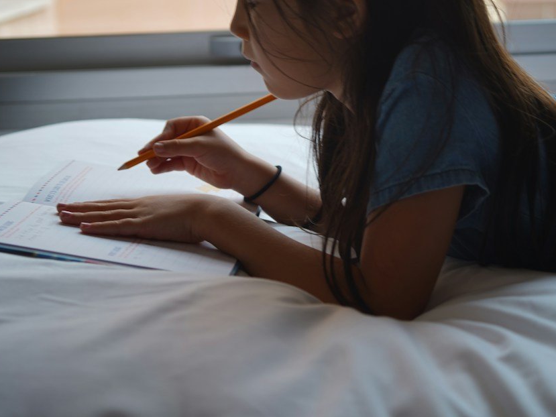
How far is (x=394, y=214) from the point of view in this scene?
69 cm

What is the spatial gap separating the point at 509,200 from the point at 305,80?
245 mm

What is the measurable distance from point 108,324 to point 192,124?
0.44 m

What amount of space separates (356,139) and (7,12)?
3.91ft

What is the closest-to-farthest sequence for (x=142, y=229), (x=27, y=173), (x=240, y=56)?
(x=142, y=229) → (x=27, y=173) → (x=240, y=56)

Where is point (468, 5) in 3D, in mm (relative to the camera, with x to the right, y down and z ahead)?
(194, -206, 758)

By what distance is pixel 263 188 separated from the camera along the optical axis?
970 millimetres

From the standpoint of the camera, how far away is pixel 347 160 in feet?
2.60

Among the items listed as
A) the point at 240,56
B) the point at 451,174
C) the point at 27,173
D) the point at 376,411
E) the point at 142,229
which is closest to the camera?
the point at 376,411

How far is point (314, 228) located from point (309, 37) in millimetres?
266

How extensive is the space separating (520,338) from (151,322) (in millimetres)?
286

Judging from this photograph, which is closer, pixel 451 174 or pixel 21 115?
pixel 451 174

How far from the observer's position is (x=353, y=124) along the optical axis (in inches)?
31.2

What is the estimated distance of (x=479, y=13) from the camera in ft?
2.54

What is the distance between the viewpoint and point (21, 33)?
1.65 meters

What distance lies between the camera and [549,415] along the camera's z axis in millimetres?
499

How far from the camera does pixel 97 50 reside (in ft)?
5.23

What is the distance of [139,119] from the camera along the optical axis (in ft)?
4.73

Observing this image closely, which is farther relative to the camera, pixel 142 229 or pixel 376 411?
pixel 142 229

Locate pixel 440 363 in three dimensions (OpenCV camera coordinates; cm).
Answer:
(12, 12, 57)

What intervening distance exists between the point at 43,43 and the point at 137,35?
0.19 m

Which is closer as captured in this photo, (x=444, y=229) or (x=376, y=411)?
(x=376, y=411)

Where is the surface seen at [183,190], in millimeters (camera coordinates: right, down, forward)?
(-117, -23, 963)
